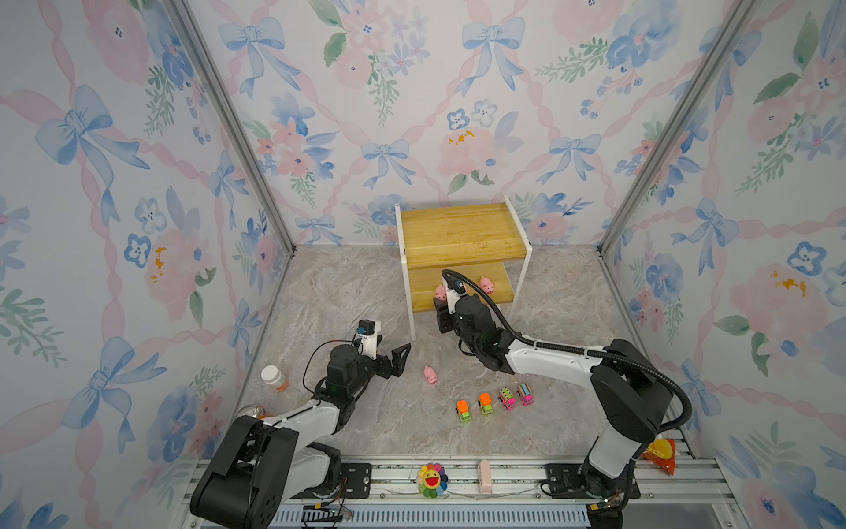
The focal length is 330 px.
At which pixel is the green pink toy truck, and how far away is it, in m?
(508, 399), 0.848 m
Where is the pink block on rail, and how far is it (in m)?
(485, 467), 0.751 m
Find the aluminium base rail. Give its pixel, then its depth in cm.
(408, 493), 74.4 cm
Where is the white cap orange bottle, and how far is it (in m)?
(271, 375), 0.836 m
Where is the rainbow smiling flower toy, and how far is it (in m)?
(432, 478), 0.749 m
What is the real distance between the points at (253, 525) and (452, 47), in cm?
97.1
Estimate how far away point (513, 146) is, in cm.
95.8
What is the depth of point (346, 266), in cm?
117.4
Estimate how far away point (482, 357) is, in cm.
67.1
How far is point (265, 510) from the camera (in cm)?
42.2
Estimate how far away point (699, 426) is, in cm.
83.1
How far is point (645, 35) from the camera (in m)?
0.753
